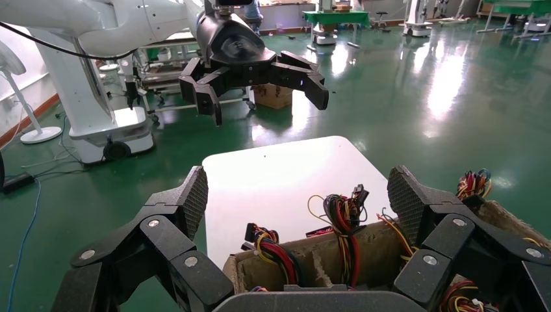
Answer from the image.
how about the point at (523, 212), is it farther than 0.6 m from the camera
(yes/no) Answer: yes
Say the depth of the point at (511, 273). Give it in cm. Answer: 8.8 cm
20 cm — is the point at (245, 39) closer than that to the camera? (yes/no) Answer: no
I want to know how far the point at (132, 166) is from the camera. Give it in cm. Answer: 199.7 cm
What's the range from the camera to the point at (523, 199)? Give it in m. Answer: 1.653 m
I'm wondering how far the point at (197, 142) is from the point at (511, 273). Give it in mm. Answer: 2311 mm
